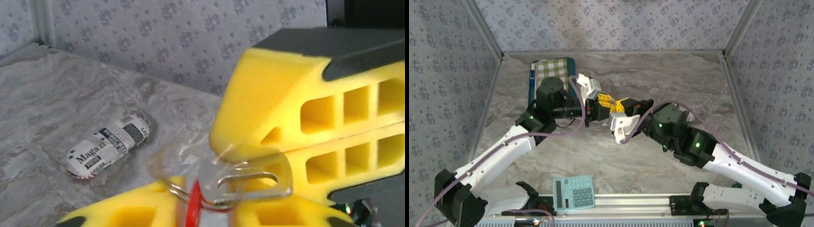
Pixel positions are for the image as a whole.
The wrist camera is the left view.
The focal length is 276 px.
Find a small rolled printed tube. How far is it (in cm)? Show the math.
Location: (108, 146)
Opposite edges: (68, 171), (144, 120)
Apparent size = √((144 - 68)² + (171 - 120)²) = 92 px
Real size ≈ 15.9 cm
Distance = focal length × real size / apparent size = 276 × 15.9 / 92 = 47.7 cm
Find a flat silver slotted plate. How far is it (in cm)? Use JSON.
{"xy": [251, 181], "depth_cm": 7.6}
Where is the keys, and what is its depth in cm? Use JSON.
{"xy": [282, 181], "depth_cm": 7.3}
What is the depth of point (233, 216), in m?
0.07
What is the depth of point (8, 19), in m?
0.69
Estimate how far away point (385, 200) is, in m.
0.54
